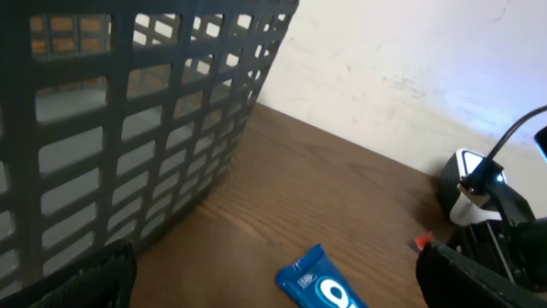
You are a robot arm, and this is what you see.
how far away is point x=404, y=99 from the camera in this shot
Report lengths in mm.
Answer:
Maybe 552 mm.
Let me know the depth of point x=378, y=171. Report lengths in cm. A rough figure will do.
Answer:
Depth: 55 cm.
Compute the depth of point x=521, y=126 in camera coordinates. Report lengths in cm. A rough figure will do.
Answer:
Its depth is about 52 cm.
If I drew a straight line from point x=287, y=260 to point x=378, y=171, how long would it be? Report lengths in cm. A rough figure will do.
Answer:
Straight line: 30 cm.
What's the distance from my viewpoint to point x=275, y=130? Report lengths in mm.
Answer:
553 mm or so.
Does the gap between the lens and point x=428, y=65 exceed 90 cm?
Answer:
no
